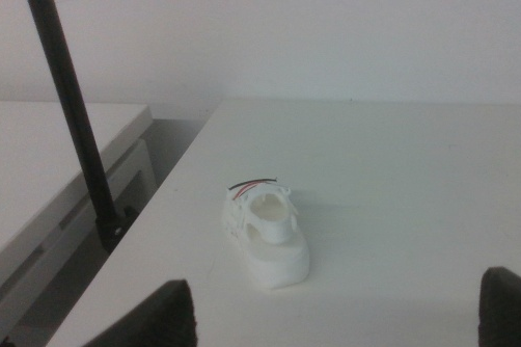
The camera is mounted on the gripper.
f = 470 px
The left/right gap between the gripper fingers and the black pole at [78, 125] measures 228 millimetres left.
